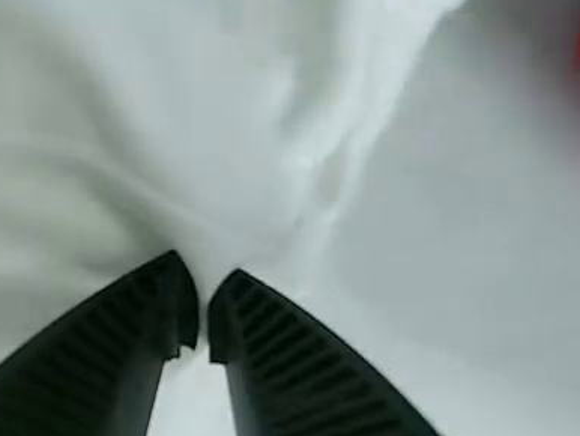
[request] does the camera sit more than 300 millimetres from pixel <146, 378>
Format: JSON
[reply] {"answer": false}
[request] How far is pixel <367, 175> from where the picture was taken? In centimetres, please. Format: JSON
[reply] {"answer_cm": 12.9}
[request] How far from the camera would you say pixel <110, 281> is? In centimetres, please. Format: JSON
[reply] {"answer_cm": 12.9}
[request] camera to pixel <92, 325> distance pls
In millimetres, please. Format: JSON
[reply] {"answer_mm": 107}
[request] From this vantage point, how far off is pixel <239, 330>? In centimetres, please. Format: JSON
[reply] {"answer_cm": 11.1}
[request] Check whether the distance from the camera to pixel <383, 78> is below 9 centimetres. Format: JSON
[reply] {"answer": false}
